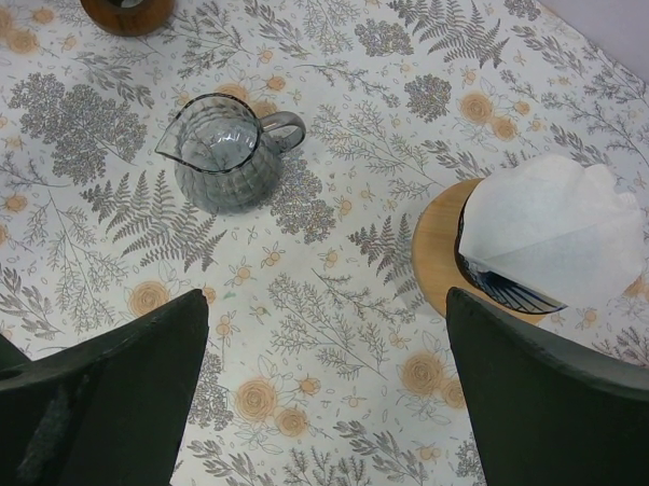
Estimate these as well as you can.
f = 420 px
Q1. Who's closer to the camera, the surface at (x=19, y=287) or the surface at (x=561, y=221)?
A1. surface at (x=561, y=221)

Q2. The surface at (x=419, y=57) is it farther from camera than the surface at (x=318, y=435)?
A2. yes

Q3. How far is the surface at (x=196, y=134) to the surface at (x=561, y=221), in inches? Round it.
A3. 14

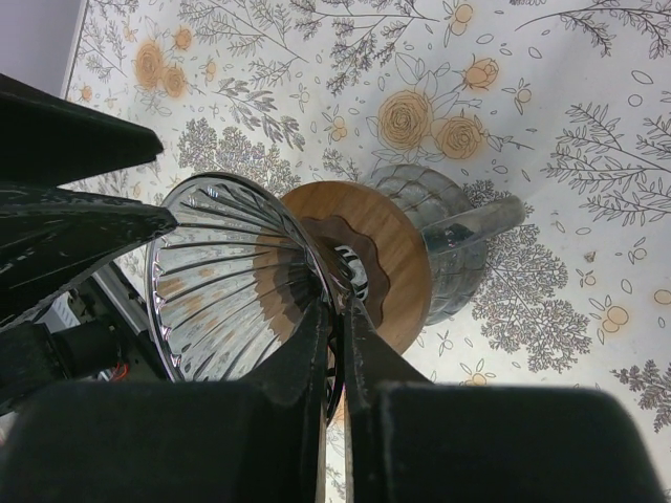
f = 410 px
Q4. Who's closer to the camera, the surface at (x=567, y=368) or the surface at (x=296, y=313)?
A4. surface at (x=296, y=313)

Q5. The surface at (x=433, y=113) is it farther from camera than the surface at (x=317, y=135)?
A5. no

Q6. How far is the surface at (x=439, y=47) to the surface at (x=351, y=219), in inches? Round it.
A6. 6

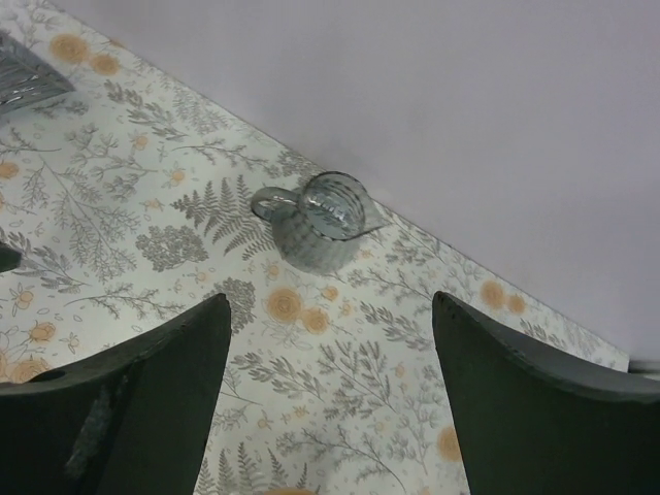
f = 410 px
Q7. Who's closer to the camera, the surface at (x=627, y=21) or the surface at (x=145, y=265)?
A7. surface at (x=627, y=21)

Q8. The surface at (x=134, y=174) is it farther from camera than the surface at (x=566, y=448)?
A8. yes

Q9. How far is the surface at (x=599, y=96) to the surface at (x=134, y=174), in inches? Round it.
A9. 18

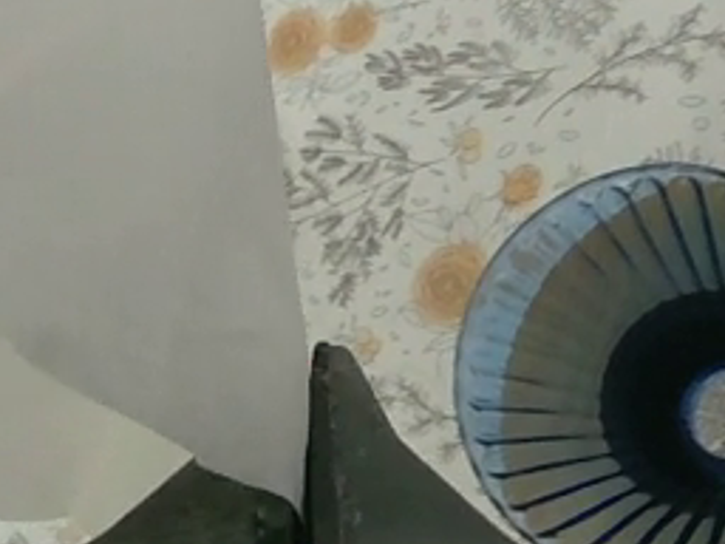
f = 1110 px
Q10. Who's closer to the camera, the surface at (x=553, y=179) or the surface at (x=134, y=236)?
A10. surface at (x=134, y=236)

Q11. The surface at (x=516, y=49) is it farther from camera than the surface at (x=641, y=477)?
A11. yes

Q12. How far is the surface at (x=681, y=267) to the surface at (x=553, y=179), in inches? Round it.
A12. 9

